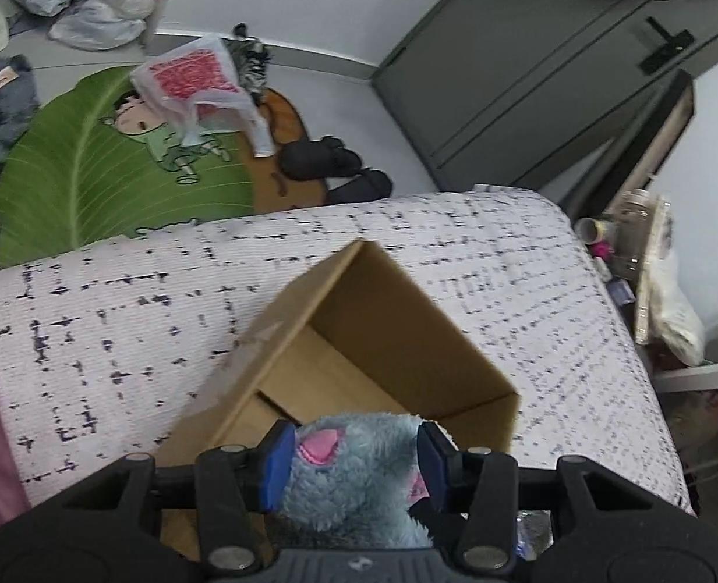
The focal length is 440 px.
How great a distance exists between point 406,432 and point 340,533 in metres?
0.043

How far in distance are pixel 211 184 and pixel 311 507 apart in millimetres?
858

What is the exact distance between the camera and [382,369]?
0.306 metres

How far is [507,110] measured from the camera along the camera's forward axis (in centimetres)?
125.3

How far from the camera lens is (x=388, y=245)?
39.6 cm

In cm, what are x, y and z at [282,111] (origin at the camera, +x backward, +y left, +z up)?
(-116.6, 21.8, 52.3)

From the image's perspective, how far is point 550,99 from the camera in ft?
3.761

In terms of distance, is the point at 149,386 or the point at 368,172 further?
the point at 368,172

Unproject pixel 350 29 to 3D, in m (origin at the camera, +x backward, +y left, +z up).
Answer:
(-1.282, 0.027, 0.895)

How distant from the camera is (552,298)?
1.836ft

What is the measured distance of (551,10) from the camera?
3.442 ft

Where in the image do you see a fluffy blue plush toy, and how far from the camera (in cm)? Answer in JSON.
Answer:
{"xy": [352, 482], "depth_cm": 13.5}

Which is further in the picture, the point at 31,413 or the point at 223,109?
the point at 223,109

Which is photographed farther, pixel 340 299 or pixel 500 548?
pixel 340 299

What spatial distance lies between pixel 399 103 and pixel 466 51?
0.337 metres

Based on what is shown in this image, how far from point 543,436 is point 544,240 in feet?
1.126

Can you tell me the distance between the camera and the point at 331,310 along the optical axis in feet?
0.952

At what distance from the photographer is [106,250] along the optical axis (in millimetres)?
241

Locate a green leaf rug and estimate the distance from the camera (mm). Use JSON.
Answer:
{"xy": [90, 173], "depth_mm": 713}
